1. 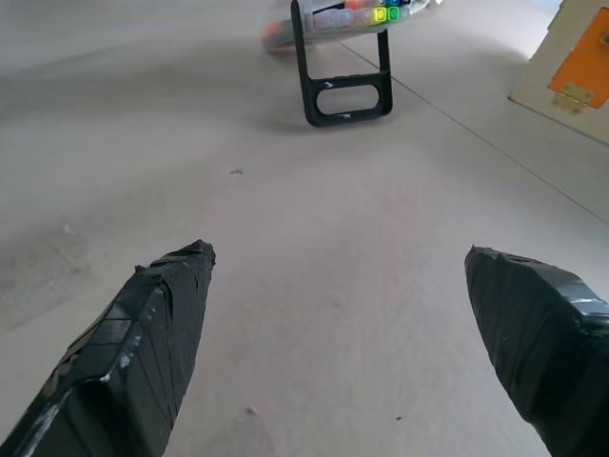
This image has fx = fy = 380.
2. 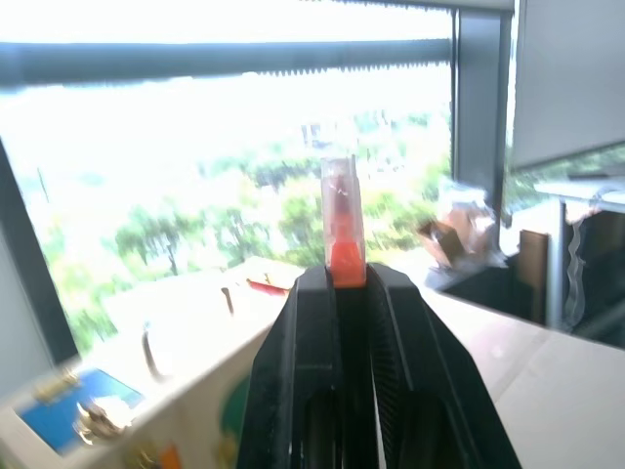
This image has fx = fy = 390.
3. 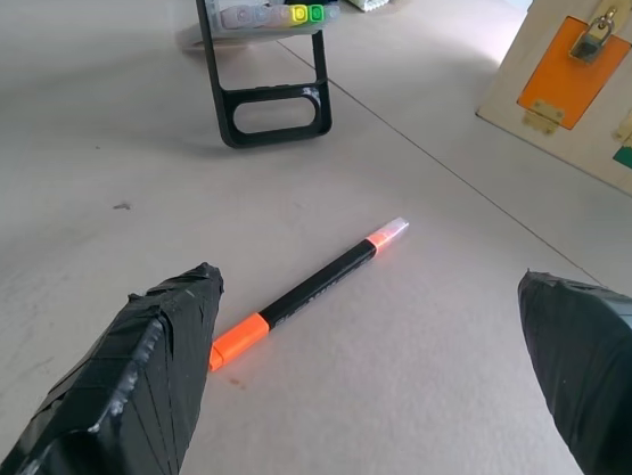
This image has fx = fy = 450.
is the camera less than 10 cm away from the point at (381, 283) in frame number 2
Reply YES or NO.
YES
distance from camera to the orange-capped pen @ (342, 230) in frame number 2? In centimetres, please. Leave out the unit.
9.5
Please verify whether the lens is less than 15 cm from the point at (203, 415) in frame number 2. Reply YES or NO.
NO
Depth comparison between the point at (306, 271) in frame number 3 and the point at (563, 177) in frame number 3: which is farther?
point at (563, 177) in frame number 3
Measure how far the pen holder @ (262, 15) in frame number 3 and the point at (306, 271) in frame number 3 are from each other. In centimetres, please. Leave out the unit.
13.6
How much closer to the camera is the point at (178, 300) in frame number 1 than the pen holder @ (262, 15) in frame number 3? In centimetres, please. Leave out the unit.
16.3
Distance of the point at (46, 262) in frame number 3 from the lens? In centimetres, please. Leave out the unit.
19.7
